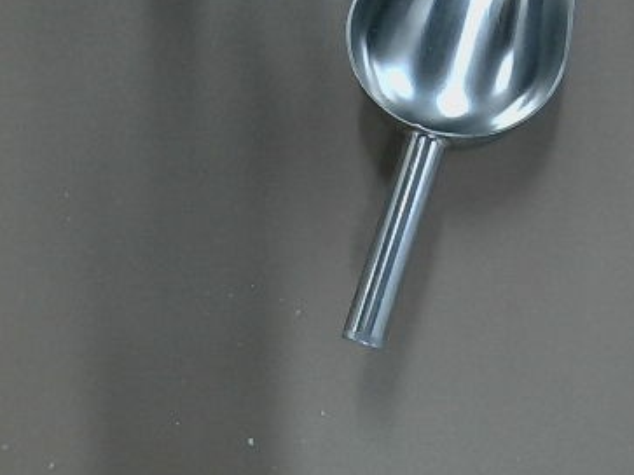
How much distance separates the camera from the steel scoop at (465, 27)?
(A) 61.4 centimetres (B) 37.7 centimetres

B

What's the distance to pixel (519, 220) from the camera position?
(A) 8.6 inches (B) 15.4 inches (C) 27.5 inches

B

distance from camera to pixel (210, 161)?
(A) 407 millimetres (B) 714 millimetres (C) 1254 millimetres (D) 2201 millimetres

A

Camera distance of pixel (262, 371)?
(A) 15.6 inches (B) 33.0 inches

A

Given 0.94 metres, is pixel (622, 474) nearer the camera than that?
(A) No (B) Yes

B

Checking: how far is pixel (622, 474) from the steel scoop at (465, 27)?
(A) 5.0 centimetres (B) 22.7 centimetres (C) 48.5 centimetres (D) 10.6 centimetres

B

